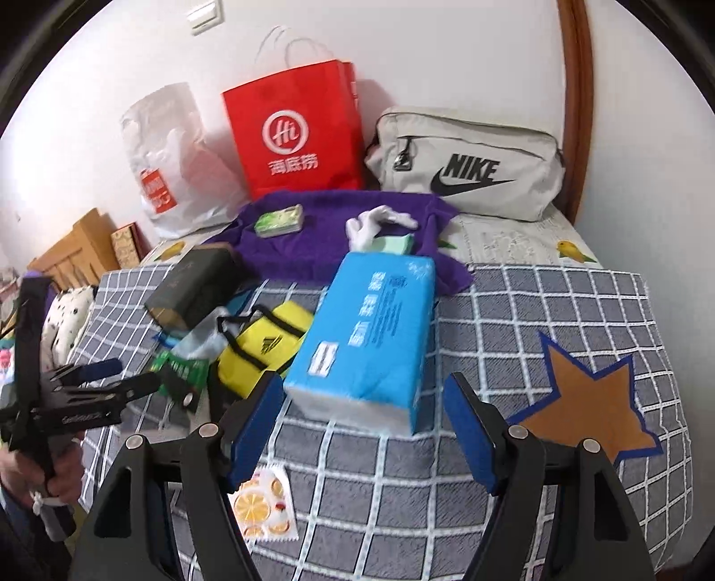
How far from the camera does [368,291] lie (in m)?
0.226

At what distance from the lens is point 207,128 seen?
0.487m

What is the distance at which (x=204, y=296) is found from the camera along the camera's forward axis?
282mm

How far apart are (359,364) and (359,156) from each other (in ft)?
1.402

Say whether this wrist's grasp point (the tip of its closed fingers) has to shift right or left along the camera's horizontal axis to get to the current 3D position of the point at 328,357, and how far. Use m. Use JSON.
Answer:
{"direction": "left", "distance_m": 0.025}

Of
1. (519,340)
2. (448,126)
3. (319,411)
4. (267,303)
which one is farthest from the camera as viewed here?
(448,126)

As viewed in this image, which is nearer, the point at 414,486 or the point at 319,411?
the point at 414,486

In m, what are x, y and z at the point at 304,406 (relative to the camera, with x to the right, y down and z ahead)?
(-0.045, 0.078, 0.196)

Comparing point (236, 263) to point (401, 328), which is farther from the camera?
point (236, 263)

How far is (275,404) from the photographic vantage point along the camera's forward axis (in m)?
0.099

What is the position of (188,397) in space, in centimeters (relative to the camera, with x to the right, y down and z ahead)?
(-15.5, 8.4, 19.9)

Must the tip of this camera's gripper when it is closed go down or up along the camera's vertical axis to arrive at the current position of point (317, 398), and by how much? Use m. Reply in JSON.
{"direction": "down", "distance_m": 0.028}

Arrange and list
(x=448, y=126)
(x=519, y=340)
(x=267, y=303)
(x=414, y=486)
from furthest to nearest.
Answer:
(x=448, y=126) → (x=267, y=303) → (x=519, y=340) → (x=414, y=486)

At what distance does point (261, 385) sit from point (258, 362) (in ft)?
0.461

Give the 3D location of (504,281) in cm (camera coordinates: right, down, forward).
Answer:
(16.3, -2.6, 28.7)

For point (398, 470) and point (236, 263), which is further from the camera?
point (236, 263)

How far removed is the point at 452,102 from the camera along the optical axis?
0.439m

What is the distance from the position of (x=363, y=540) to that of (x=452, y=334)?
19.5 centimetres

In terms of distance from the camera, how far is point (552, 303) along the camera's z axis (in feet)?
0.849

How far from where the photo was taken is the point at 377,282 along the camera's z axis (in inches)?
9.15

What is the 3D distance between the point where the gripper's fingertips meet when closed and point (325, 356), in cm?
6.3

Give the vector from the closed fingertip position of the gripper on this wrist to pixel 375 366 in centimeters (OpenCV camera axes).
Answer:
(0.7, 0.4, 4.7)

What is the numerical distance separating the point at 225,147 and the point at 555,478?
74.8 cm

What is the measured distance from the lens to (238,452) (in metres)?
0.066

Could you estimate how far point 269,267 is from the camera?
33.2 centimetres

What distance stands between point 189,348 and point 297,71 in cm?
44.8

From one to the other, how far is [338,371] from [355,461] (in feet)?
0.242
